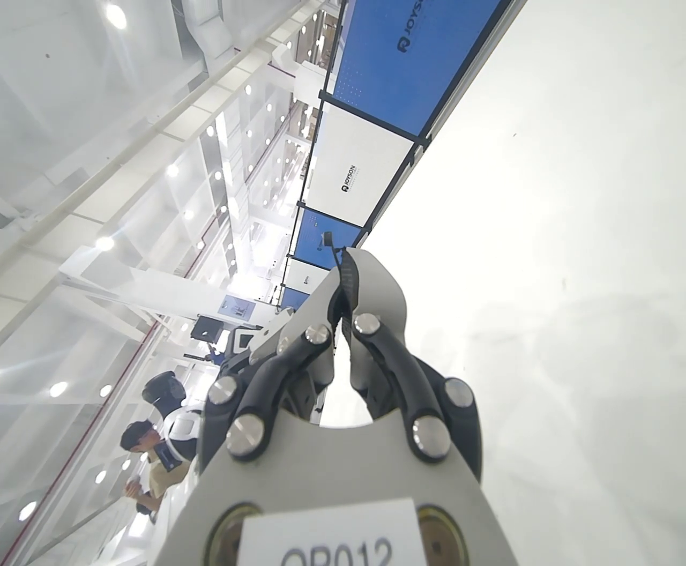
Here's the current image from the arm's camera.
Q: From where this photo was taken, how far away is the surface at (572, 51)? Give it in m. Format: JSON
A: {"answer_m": 0.211}
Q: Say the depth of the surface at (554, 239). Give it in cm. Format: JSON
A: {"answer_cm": 17.1}
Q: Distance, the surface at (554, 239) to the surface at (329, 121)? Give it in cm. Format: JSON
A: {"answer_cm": 267.6}
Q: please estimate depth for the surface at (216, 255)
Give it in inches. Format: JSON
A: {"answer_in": 224.0}
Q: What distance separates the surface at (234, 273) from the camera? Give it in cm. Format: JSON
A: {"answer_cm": 597.3}
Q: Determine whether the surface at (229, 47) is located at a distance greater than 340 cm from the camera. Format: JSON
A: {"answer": true}
